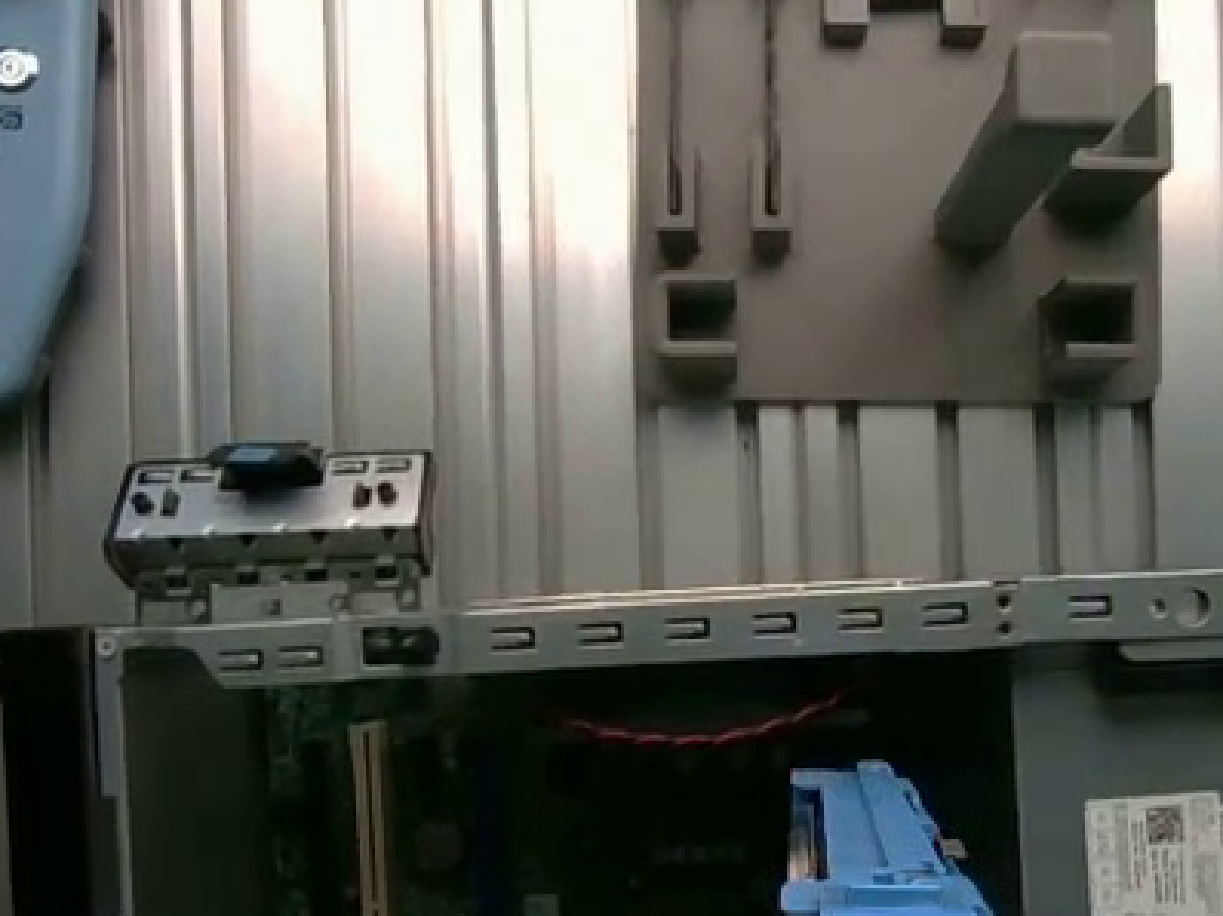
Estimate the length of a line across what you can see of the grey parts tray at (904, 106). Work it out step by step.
Real size ≈ 20.1 cm
Edges: (640, 119), (1166, 119)
Apparent size = 1166 - 640 = 526 px
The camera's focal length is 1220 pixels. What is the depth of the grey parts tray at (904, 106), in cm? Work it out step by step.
Depth = focal length · real size / apparent size = 1220 · 20.1 / 526 = 46.6 cm
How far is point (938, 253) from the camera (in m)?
0.481
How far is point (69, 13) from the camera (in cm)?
44.1
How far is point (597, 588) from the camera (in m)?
0.479
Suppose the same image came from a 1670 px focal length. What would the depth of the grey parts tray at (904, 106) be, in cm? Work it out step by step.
Depth = focal length · real size / apparent size = 1670 · 20.1 / 526 = 63.8 cm
